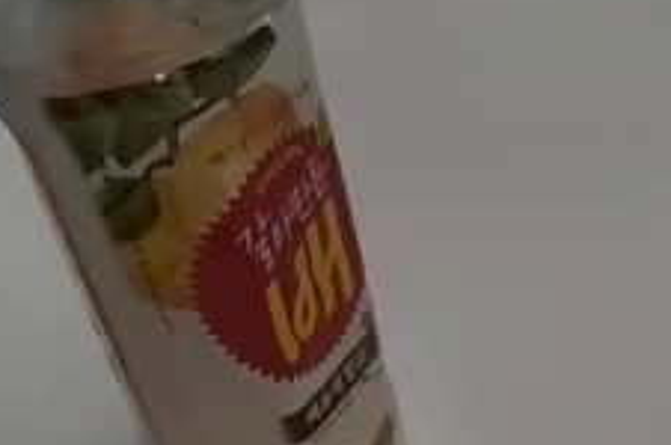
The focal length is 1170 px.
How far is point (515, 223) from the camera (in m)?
0.377
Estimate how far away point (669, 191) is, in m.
0.377
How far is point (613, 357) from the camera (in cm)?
32.2
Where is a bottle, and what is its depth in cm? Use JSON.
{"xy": [149, 43], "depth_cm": 20.2}
